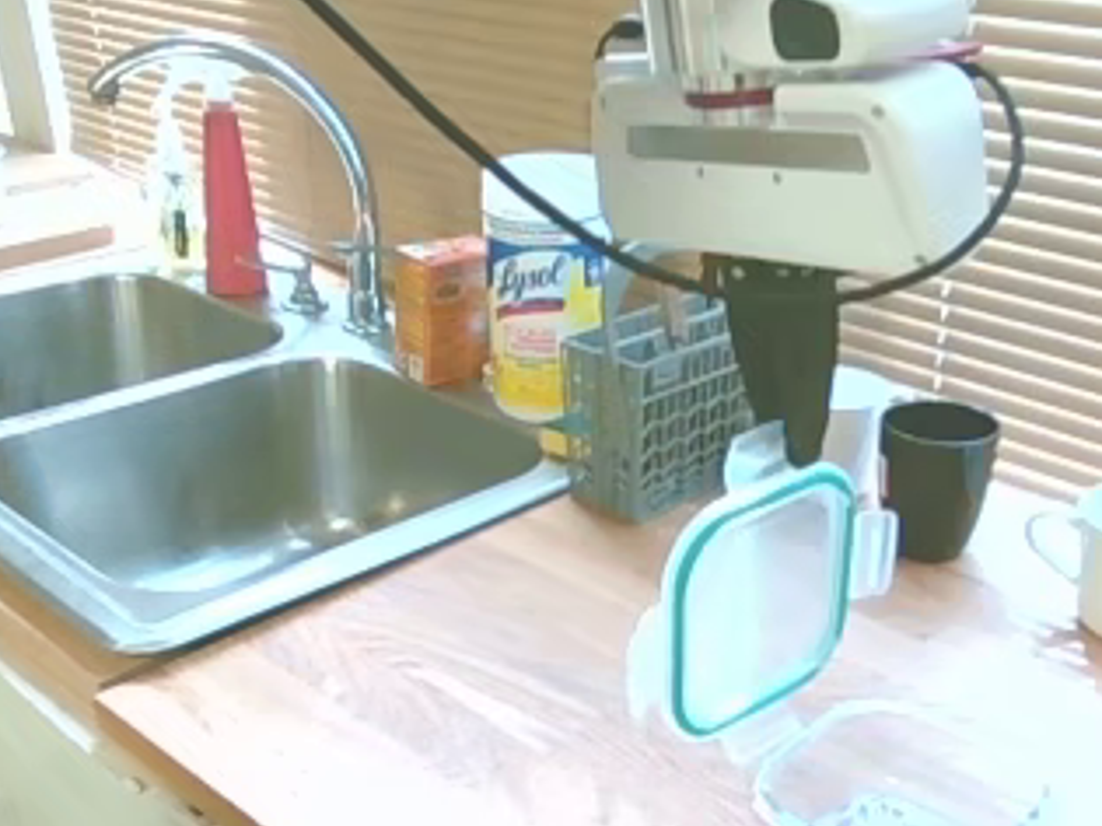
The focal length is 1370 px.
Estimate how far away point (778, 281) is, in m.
0.58
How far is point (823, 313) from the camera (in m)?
0.59
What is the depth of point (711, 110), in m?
0.54
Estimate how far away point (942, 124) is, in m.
0.49
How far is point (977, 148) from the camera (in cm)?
50.3
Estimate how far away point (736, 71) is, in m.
0.53
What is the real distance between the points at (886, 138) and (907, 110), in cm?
1.3
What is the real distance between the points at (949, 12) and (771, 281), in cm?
13.3
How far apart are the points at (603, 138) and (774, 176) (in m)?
0.11
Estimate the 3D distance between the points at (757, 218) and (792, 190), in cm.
2.5
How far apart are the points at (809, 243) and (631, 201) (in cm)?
11.2
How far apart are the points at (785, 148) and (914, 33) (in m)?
0.07
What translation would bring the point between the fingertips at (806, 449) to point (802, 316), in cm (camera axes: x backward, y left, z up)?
5.2, 0.8, 5.1
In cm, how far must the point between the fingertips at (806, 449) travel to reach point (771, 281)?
8.4
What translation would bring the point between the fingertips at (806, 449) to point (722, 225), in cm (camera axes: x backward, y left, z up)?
4.7, 4.1, 9.1
